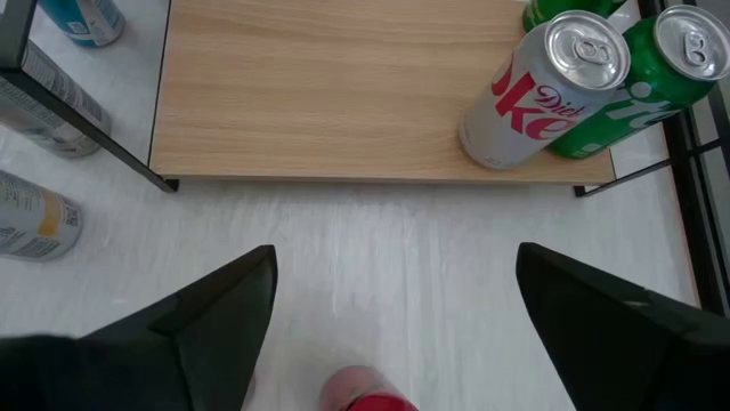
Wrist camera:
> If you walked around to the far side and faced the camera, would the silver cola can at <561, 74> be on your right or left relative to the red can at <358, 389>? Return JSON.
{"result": "left"}
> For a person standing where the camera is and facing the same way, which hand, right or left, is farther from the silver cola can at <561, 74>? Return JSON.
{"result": "left"}
